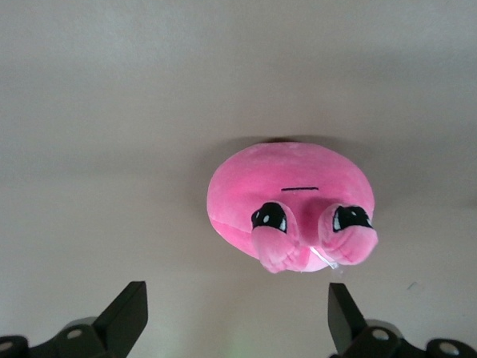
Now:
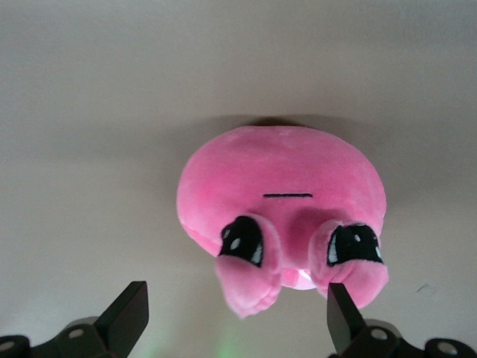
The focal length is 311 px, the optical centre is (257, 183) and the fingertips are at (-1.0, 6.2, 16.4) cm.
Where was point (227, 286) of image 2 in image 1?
[262, 247]
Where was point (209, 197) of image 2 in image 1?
[238, 194]
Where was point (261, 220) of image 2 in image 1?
[282, 204]
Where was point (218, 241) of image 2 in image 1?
[247, 226]
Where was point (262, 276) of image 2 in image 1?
[288, 239]
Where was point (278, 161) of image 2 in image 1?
[291, 164]
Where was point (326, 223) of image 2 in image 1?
[330, 206]
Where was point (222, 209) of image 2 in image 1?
[249, 202]
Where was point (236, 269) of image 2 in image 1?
[269, 233]
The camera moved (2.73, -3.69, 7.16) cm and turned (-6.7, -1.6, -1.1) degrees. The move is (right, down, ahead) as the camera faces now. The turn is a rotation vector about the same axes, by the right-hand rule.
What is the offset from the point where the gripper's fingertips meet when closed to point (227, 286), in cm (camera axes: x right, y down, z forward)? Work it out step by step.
In image 1: (262, 247)
Lens distortion: small
Without the rotation = (262, 247) rotated by (6.7, 1.6, 1.1) degrees = (270, 210)
Parallax in y = 210 - 286 = -76 px
Pixels from centre = 210 - 183 = 27 px
Depth = (focal length * move down - pixels from centre * move ahead) / parallax = (311 * (-3.69) - 27 * 7.16) / (-76) = (-1147.59 - 193.32) / (-76) = -1340.91 / (-76) = 17.6 cm
Right of the camera = (x - centre x) * depth / focal length = (227 - 257) * 17.6 / 311 = -1.7 cm
Down from the camera = (y - centre y) * depth / focal length = (286 - 183) * 17.6 / 311 = 5.8 cm
Offset = (right, down, depth) - fingertips = (-1.7, 5.8, 17.6) - (-1.0, 6.2, 16.4) = (-0.7, -0.4, 1.2) cm
Would the fingertips close on that exact spot? maybe
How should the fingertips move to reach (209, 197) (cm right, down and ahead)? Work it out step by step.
In image 1: (238, 194)
Lens distortion: small
Without the rotation = (238, 194) rotated by (6.7, 1.6, 1.1) degrees = (247, 157)
Parallax in y = 157 - 197 = -40 px
Pixels from centre = 157 - 183 = -26 px
Depth = (focal length * move down - pixels from centre * move ahead) / parallax = (311 * (-3.69) - (-26) * 7.16) / (-40) = (-1147.59 - (-186.16)) / (-40) = -961.43 / (-40) = 24.0 cm
Right of the camera = (x - centre x) * depth / focal length = (209 - 257) * 24.0 / 311 = -3.7 cm
Down from the camera = (y - centre y) * depth / focal length = (197 - 183) * 24.0 / 311 = 1.1 cm
Offset = (right, down, depth) - fingertips = (-3.7, 1.1, 24.0) - (-1.0, 6.2, 16.4) = (-2.7, -5.1, 7.6) cm
Would the fingertips close on that exact spot? no
